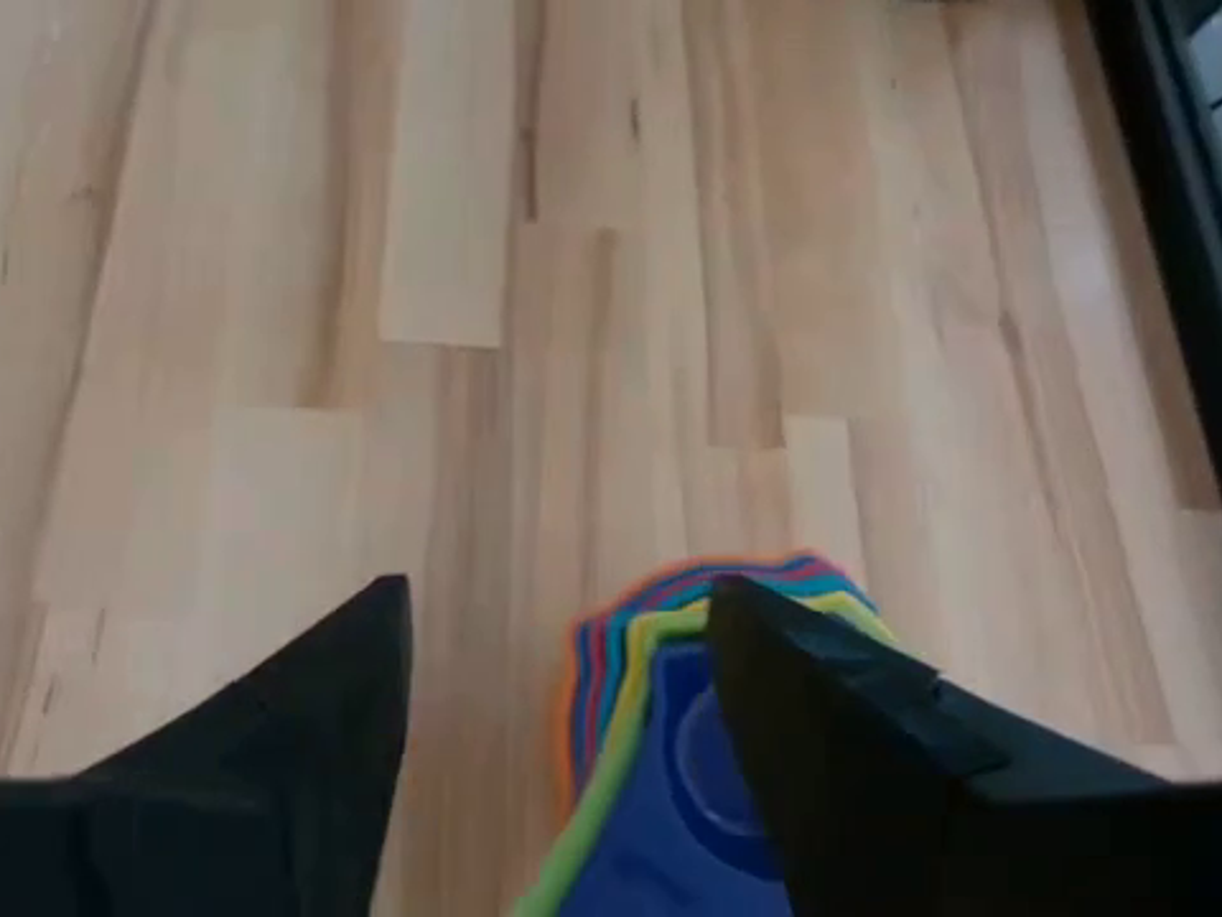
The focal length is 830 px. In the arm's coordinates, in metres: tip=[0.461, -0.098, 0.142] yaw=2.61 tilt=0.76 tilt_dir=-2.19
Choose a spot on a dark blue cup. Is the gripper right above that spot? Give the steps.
Dark blue cup: pixel (701, 762)
Spot straight below the gripper: (489, 714)
Error right in the image ≈ 0.040 m
Error up in the image ≈ -0.016 m
Image right, in the arm's axes = (cos(yaw), sin(yaw)) = (cos(2.61), sin(2.61)) = (-0.862, 0.507)
Image up, in the arm's axes = (-sin(yaw), cos(yaw)) = (-0.507, -0.862)
Move = error right × image right + error up × image up = 0.040 × (-0.862, 0.507) + (-0.016) × (-0.507, -0.862) = (-0.026, 0.034) m
Goal = tip + move = (0.461, -0.098) + (-0.026, 0.034) = (0.435, -0.064) m
Distance to move = √((-0.026)² + 0.034²) = 0.043 m
Lined up (within 0.02 m)? 0.043 ≥ 0.02, so no
